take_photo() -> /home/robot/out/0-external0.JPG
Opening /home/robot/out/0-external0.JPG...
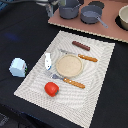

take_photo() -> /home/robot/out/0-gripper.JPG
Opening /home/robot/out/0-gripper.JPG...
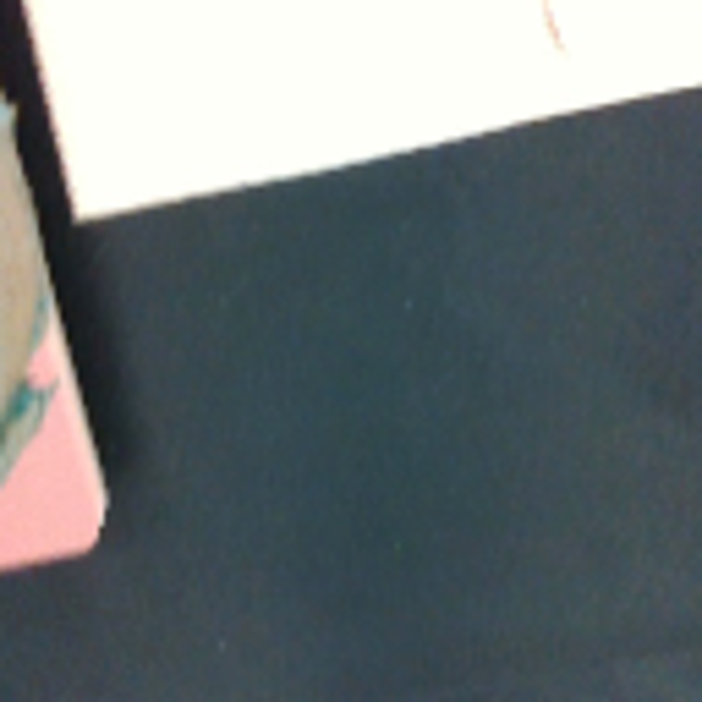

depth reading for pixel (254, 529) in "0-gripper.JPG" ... 304 mm
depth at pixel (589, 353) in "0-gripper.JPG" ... 283 mm
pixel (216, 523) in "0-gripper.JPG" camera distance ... 303 mm
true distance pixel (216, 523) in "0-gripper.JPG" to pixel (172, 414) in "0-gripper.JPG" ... 44 mm
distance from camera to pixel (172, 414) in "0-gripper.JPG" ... 286 mm
